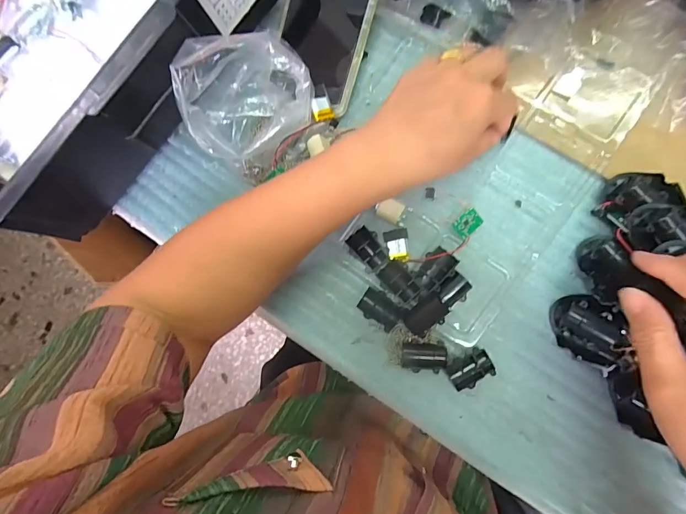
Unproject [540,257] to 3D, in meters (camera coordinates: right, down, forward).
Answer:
(0.172, 0.000, 0.346)

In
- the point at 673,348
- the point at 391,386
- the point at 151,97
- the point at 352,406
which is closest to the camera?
the point at 673,348

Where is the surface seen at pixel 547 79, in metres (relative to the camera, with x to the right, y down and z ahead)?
(0.183, -0.159, 0.356)

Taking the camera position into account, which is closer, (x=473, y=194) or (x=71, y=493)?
(x=71, y=493)

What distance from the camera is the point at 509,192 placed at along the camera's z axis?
1.170 feet

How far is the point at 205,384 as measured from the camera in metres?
1.110

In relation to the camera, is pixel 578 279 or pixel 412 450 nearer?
pixel 578 279

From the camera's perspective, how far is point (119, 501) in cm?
18.1

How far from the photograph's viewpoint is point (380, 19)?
0.386 metres

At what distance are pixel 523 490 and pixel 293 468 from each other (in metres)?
0.212

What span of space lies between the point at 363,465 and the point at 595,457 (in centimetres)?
20.2

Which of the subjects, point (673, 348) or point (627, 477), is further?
point (627, 477)

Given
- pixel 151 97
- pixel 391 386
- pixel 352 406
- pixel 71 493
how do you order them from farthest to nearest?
pixel 352 406
pixel 391 386
pixel 151 97
pixel 71 493

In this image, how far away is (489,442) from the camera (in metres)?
0.336

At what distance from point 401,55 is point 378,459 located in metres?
0.354

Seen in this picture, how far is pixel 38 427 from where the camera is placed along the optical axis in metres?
0.180

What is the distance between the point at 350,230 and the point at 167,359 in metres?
0.186

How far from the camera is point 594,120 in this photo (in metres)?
0.346

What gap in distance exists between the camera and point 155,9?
0.283 meters

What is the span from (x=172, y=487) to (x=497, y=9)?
1.395 ft

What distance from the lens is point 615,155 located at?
1.112 feet

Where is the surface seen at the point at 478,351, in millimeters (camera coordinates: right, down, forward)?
(114, 79, 337)

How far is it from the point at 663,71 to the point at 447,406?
34.0 cm
